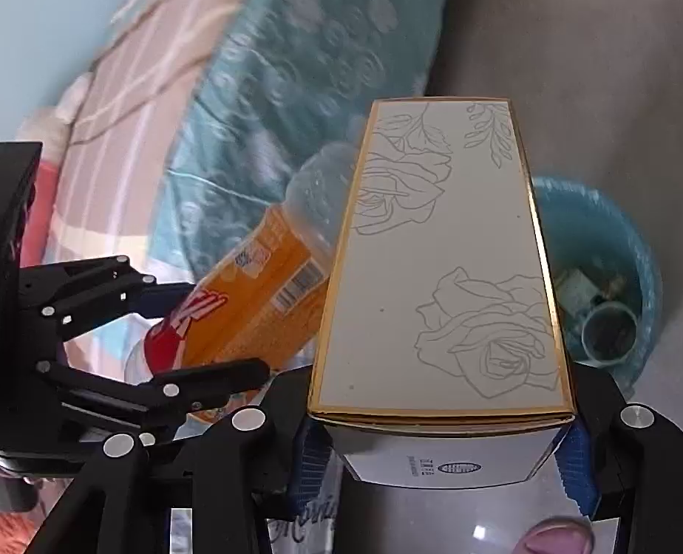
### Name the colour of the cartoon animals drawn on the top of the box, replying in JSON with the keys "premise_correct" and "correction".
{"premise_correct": false, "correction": "The box has line drawings of roses and leaves on it, not cartoon animals."}

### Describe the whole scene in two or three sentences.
A black gripper holds a white box with gold edges and line drawings of roses, while a plastic bottle with an orange label is held between other black gripper parts at the left. Behind them is a surface covered with teal patterned and plaid fabric. A blue bin with some items inside stands on the grey floor at the right.

### Which of these two is further from the camera: the surface at (63,106), the surface at (681,55)?
My answer is the surface at (63,106).

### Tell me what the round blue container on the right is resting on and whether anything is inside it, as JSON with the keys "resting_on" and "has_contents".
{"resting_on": "grey floor", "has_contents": true}

### Say the depth of the bottle at pixel (259,286).
It's about 19.6 cm away.

### Along the viewing direction, how far away is the teal patterned cover at pixel (304,50)?
I'd say 53.7 cm.

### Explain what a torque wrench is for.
A torque wrench tightens a bolt or nut to a chosen amount of turning force.

